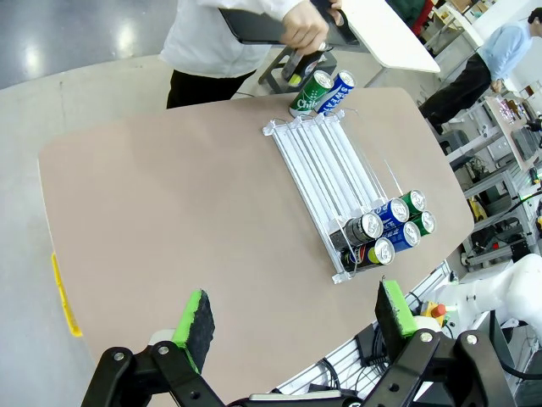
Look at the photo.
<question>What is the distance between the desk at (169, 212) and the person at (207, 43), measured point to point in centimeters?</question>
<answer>~45.2 centimeters.</answer>
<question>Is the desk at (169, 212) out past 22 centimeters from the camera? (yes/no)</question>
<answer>Yes.</answer>
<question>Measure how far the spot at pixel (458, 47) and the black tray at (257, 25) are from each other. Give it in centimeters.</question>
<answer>~391.7 centimeters.</answer>
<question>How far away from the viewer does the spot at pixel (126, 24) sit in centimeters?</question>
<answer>~173.3 centimeters.</answer>
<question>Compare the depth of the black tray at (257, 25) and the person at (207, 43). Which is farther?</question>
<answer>The person.</answer>
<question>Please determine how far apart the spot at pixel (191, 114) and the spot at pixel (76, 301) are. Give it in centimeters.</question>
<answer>~43.3 centimeters.</answer>
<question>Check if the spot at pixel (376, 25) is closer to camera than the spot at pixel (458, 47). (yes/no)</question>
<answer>Yes.</answer>
